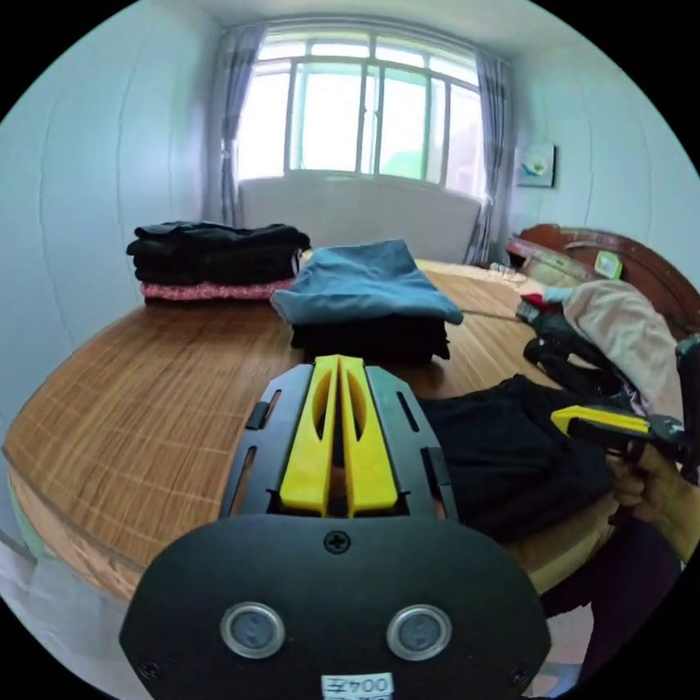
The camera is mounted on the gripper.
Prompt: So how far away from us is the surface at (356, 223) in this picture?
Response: 214.6 centimeters

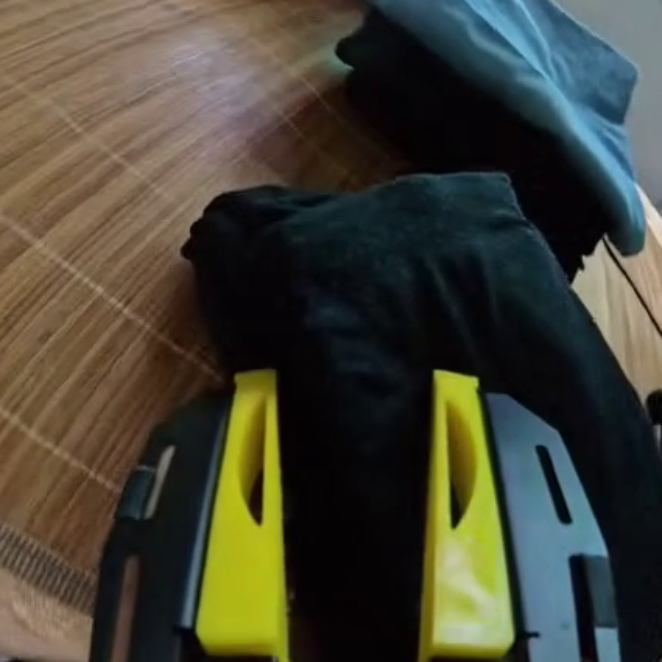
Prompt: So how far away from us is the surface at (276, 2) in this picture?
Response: 40.6 centimeters

